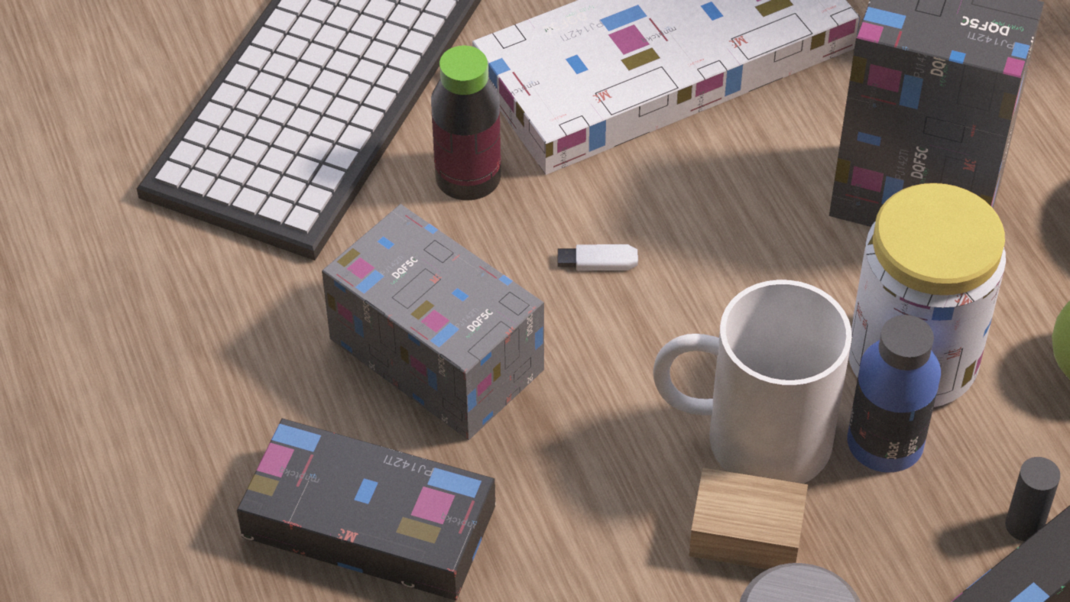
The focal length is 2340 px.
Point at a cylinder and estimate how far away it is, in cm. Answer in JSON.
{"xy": [1032, 497], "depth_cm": 133.7}
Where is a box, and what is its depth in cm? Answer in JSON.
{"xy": [648, 65], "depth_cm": 156.2}
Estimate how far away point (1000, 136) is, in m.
1.42
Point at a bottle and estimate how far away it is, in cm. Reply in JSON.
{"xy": [465, 126], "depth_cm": 147.6}
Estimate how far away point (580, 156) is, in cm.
155.0
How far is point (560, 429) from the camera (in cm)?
142.2
